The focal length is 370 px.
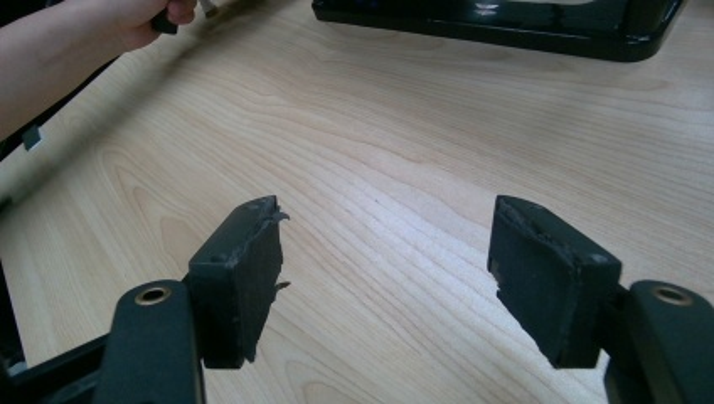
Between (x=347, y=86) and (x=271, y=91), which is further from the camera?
(x=271, y=91)

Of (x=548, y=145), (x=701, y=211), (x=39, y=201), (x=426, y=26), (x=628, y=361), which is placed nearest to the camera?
(x=628, y=361)

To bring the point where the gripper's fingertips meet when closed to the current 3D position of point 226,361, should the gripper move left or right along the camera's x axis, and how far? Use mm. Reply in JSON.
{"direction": "left", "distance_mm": 34}

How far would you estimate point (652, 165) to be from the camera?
166 millimetres

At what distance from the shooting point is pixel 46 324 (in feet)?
0.849

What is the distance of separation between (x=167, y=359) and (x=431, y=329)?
0.431 feet

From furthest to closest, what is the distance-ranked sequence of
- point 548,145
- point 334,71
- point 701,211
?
1. point 334,71
2. point 548,145
3. point 701,211

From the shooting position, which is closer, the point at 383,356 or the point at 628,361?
the point at 628,361

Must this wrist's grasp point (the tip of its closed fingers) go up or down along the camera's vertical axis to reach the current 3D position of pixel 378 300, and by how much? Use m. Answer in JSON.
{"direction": "down", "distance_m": 0.042}

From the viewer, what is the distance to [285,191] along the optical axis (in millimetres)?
241

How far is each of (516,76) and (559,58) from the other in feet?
0.086

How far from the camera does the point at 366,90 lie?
265 millimetres

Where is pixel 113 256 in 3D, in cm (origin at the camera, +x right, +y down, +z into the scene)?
(-18.0, 4.1, 27.0)

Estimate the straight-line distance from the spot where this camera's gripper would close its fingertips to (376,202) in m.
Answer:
0.098

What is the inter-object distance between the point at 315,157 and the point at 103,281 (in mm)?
177

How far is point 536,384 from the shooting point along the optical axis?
139mm

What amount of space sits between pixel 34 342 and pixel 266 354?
0.631 feet

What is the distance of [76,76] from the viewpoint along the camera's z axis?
0.359 metres

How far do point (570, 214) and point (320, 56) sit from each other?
23.0 centimetres

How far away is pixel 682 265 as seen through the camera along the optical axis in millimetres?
142

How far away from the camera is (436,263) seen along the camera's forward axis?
0.178 metres

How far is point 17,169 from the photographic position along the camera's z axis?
1.343 feet

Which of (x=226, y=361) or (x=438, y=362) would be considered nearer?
(x=226, y=361)

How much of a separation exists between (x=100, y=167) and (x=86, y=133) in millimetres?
80

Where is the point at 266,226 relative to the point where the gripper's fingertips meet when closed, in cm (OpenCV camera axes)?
(-2.9, -0.1, -2.8)

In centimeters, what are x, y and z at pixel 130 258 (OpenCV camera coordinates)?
(-16.3, 4.1, 26.3)

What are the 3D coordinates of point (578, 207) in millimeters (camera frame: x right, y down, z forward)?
(103, 3, 168)
